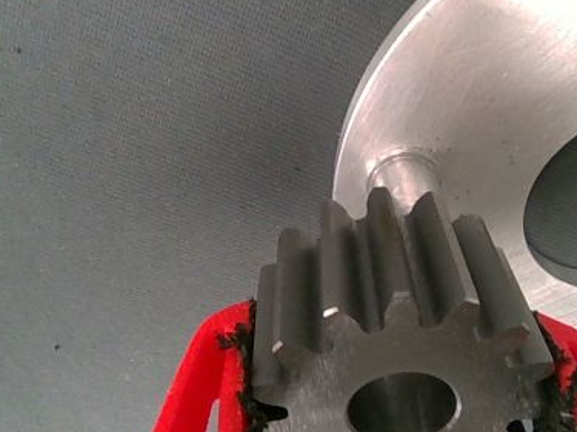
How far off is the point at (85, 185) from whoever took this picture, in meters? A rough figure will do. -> Around 0.14 m.
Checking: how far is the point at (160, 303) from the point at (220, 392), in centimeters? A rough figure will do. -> ~8 cm
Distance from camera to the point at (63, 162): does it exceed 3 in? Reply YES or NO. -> YES
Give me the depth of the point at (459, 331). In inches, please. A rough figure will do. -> The camera is 3 in from the point at (459, 331).
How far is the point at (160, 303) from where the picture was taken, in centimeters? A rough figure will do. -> Close to 16 cm.
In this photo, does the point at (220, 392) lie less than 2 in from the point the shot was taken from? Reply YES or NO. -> NO
